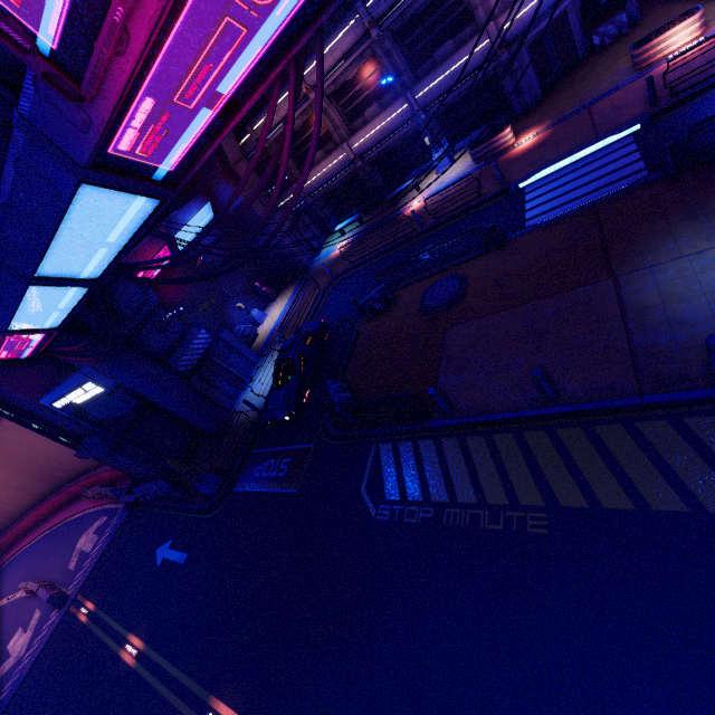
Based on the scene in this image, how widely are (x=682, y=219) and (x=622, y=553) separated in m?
8.66

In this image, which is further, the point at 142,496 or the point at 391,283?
the point at 142,496

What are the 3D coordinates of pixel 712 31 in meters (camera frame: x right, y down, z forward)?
(13.62, -12.50, 13.73)

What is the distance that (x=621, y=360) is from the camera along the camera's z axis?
8.09 metres

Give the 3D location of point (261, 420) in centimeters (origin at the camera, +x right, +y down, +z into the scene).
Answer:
(-461, 305, 1725)

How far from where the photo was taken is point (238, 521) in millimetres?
13625

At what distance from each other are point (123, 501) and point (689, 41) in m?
35.0

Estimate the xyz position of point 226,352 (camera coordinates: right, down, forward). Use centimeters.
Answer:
(-760, -29, 2070)

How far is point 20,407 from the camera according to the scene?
17.1m

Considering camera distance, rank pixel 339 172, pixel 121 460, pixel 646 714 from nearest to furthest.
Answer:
pixel 646 714, pixel 121 460, pixel 339 172

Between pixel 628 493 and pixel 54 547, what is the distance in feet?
111

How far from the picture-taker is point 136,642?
508 inches

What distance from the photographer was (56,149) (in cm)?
550

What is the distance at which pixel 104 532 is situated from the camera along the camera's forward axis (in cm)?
2111

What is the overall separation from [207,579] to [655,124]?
22.7 m

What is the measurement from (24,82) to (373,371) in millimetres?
11200

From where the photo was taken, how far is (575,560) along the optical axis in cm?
654

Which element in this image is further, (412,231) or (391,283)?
(412,231)

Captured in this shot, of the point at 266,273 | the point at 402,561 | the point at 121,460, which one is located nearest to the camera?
the point at 402,561

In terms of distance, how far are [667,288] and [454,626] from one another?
8.93m

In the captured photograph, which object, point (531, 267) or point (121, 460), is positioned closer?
point (531, 267)

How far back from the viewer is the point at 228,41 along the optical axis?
4.36 metres

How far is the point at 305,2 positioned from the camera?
413cm
